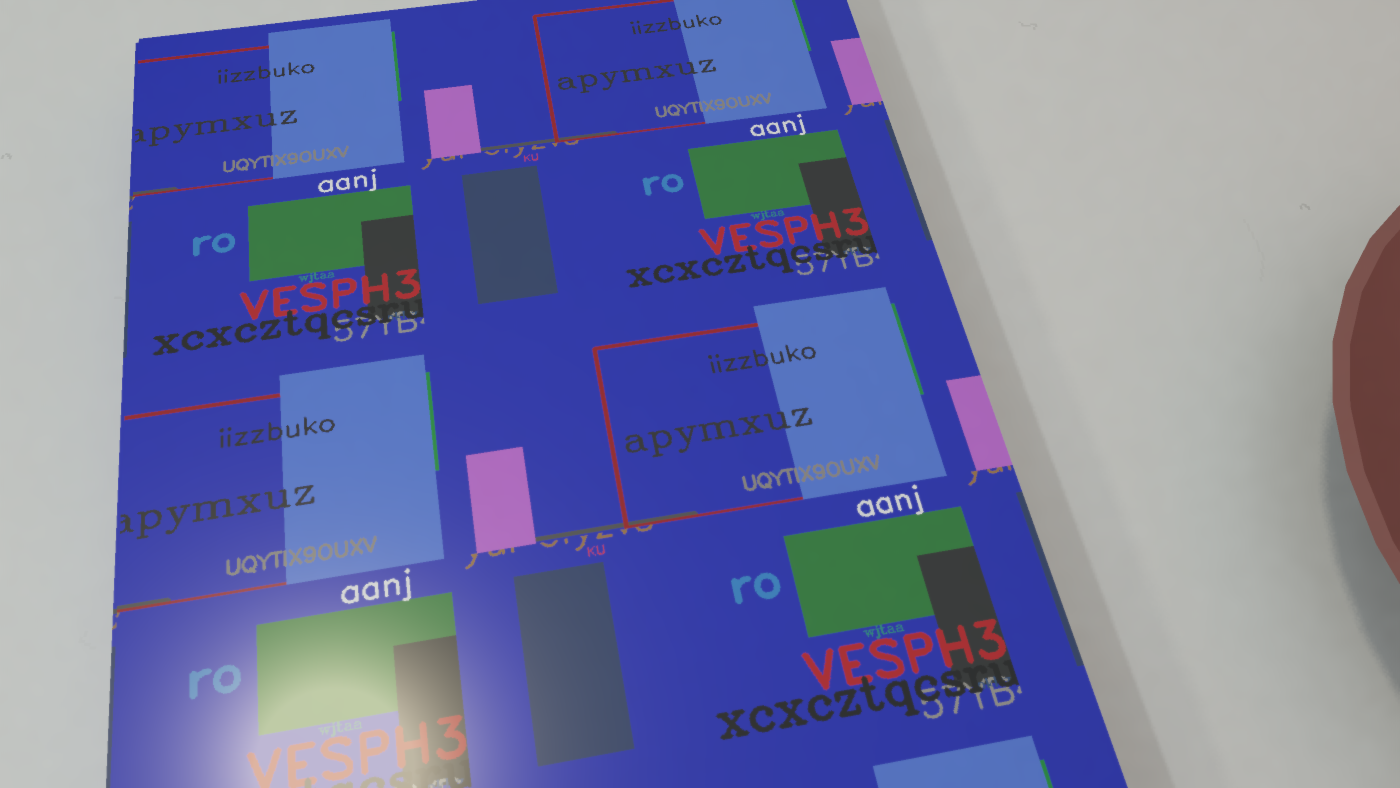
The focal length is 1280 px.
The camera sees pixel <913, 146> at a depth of 28.3 cm.
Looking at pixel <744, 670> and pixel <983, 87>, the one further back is pixel <983, 87>.
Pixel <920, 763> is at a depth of 19.7 cm.
